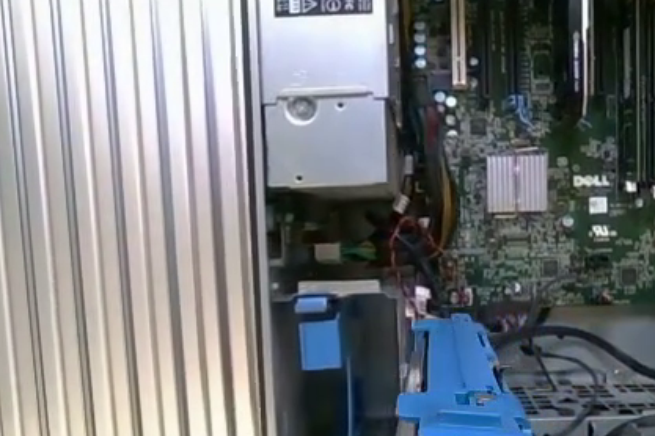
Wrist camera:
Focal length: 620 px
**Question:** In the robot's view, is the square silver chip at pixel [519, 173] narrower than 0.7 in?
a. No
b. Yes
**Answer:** a.

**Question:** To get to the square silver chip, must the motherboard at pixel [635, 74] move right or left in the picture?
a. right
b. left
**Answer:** b.

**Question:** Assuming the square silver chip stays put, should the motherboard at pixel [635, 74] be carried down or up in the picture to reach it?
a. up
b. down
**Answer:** b.

